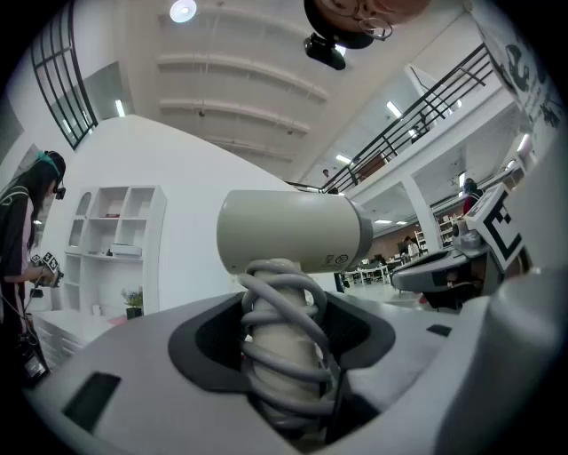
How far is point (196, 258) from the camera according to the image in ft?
3.467

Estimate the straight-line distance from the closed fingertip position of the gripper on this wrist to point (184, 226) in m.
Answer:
1.365

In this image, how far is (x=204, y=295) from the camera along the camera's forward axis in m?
0.980

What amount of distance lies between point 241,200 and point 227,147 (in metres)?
5.970

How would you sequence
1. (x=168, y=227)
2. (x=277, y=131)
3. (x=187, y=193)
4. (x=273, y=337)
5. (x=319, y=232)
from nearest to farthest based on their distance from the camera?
(x=273, y=337)
(x=319, y=232)
(x=168, y=227)
(x=187, y=193)
(x=277, y=131)

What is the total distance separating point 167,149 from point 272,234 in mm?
2090

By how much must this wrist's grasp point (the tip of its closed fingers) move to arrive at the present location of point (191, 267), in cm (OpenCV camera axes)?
(-81.1, 29.3, 90.4)

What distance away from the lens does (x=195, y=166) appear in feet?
4.362

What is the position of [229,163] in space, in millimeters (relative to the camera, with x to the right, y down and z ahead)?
(-681, -817, 1537)

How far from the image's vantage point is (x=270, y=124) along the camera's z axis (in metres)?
4.141

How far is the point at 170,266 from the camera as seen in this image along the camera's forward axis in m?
0.942

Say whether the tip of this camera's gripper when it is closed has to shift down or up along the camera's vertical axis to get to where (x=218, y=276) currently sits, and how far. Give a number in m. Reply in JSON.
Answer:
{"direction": "down", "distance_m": 0.383}

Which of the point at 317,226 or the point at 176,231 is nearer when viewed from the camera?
the point at 317,226

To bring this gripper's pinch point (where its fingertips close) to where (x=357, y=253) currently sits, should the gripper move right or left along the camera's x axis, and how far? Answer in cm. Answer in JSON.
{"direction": "right", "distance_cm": 5.9}

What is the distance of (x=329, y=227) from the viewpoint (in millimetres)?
103

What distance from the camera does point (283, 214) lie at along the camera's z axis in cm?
10.2

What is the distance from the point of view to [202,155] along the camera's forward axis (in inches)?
55.58

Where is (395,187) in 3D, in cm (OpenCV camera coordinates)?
(242.8, -87.6, 234.1)

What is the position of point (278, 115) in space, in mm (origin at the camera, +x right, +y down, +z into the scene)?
(-176, -3989, 3934)

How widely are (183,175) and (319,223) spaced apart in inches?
67.21

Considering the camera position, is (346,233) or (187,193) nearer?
(346,233)

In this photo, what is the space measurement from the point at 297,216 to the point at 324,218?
22 mm

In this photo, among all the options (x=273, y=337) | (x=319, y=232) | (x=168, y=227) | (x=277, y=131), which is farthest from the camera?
(x=277, y=131)

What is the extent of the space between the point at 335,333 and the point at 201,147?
6.876 ft

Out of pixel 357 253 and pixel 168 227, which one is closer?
pixel 357 253

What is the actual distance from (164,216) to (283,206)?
4.850 feet

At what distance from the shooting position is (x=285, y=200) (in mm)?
106
